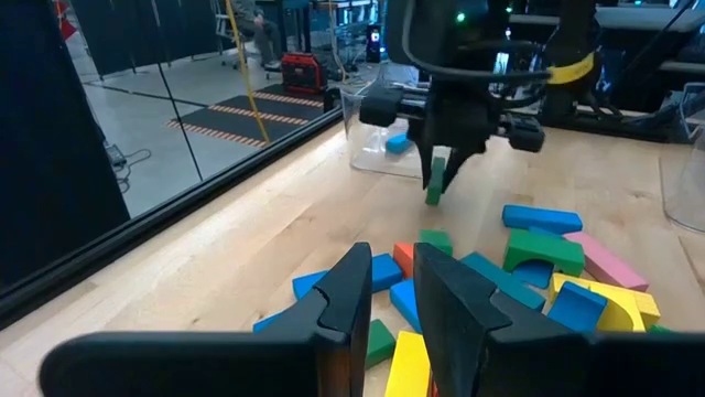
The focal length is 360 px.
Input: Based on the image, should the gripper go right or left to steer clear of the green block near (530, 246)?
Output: Left.
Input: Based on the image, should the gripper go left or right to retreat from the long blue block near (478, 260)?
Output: Left.
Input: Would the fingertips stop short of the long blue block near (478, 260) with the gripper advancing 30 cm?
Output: No.
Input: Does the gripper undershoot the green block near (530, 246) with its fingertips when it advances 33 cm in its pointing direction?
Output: No.
